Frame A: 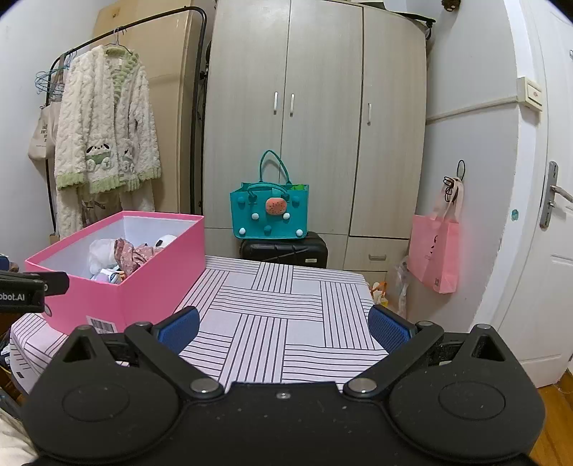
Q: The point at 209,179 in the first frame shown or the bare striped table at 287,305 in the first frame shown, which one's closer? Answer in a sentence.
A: The closer one is the bare striped table at 287,305 in the first frame shown.
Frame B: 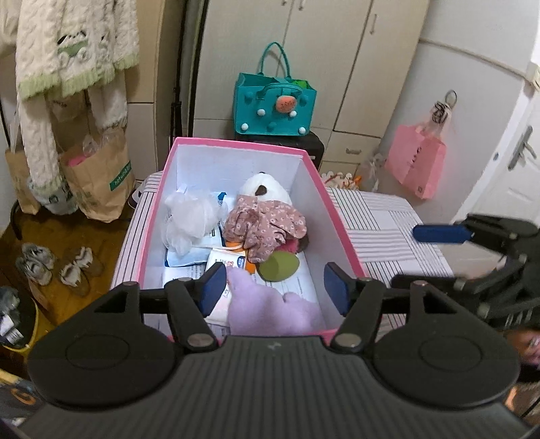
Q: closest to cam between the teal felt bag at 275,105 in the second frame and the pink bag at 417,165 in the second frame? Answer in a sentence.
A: The teal felt bag is in front.
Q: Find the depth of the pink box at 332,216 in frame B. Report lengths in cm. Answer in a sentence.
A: The camera is 28.9 centimetres from the pink box at 332,216 in frame B.
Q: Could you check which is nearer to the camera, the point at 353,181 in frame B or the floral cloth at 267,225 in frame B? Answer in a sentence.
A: It's the floral cloth at 267,225 in frame B.
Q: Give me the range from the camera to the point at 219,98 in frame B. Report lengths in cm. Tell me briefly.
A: Maybe 93.9 centimetres.
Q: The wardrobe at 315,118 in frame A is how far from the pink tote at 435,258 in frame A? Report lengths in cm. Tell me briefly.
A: About 75.5 centimetres, straight-line.
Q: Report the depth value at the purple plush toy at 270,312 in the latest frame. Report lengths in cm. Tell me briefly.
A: Close to 23.5 centimetres.
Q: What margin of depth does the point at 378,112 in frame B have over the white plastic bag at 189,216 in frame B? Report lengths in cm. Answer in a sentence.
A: The point at 378,112 in frame B sits 89.1 centimetres further back.
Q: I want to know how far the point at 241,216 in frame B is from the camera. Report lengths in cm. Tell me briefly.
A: Estimated at 27.0 centimetres.
